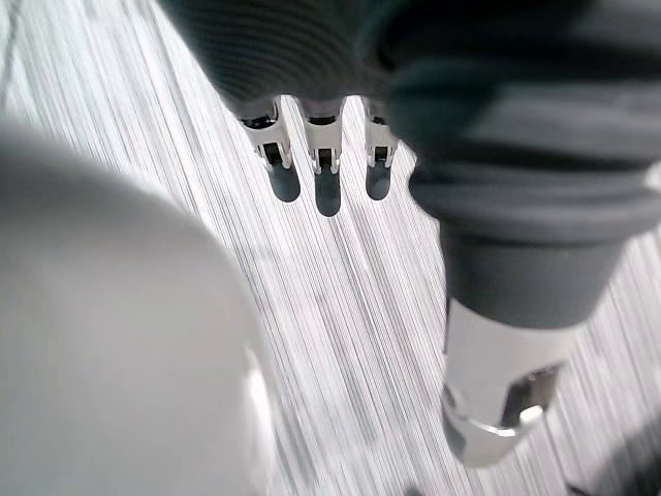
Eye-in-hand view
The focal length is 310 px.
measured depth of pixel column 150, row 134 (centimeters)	47.1
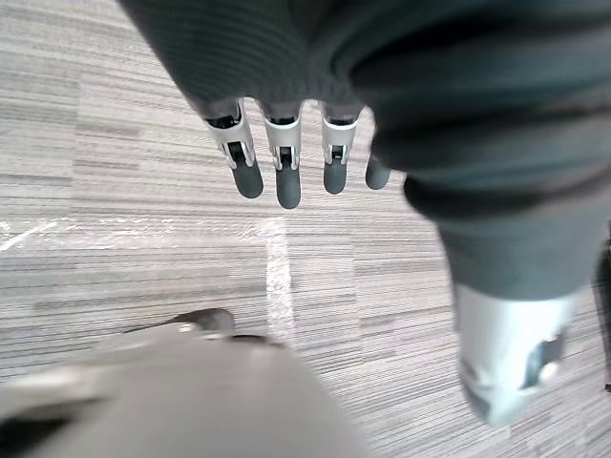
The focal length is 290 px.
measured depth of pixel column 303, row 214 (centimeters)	61.1
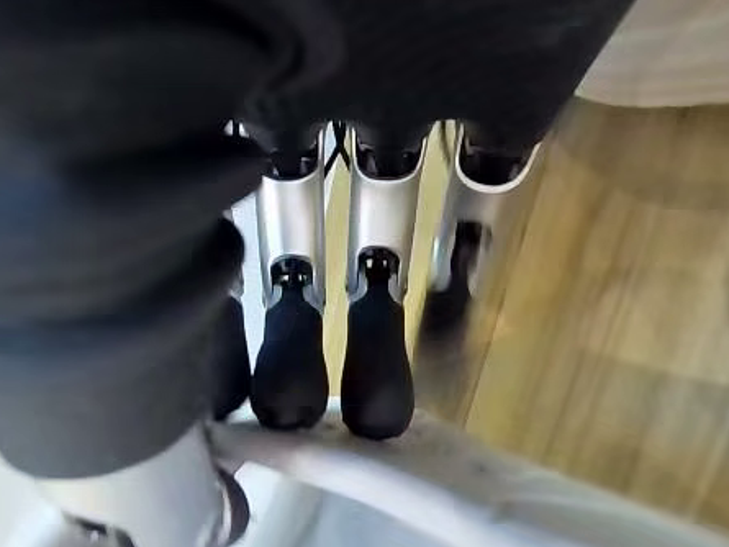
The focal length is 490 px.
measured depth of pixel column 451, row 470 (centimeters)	11.4
